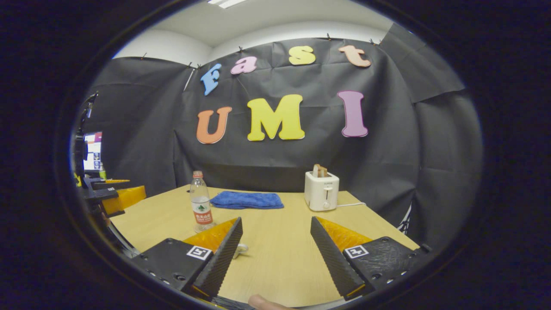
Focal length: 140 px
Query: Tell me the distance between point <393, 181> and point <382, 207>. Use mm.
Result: Roughly 186 mm
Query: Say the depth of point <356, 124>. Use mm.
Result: Roughly 651 mm
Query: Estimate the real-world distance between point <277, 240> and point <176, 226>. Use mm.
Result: Roughly 378 mm
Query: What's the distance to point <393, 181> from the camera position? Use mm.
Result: Roughly 570 mm
